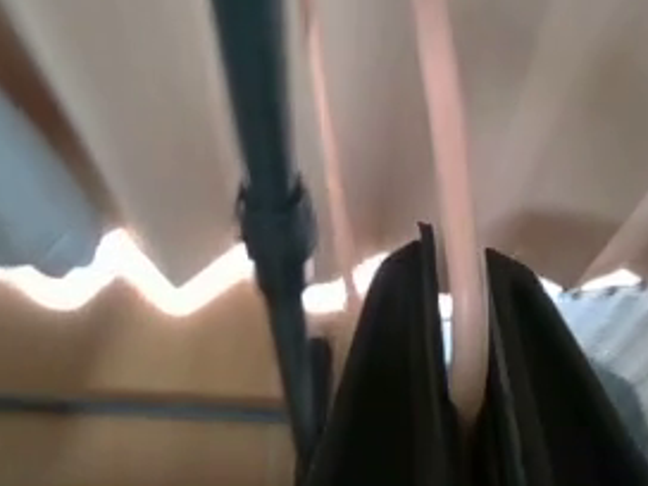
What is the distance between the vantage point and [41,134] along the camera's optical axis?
26.45 inches

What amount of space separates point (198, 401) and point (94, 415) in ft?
0.429

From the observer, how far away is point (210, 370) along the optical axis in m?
1.012

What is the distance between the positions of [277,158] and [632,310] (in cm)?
59.5

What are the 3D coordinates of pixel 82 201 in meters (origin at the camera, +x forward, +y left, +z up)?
(0.774, 0.230, 0.039)

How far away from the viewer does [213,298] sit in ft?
3.407

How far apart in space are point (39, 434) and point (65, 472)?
5.8cm

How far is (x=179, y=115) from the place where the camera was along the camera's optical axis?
0.688m

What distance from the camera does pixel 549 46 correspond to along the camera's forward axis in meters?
0.576

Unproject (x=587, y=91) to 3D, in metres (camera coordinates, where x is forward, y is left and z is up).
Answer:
(0.632, -0.218, 0.125)

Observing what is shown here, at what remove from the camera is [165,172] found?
2.502 ft

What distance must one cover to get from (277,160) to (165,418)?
789 millimetres

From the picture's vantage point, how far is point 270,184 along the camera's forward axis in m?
0.279

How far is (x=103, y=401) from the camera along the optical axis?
98.9 centimetres

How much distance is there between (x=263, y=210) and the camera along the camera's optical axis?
0.969 ft

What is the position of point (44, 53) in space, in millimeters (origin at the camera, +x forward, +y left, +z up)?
(575, 195, 132)
